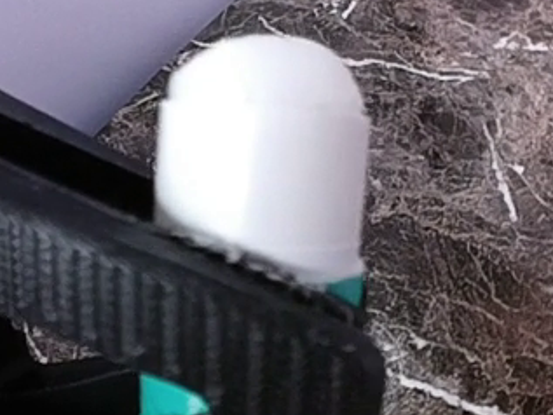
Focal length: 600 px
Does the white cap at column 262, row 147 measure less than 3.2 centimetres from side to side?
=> Yes.
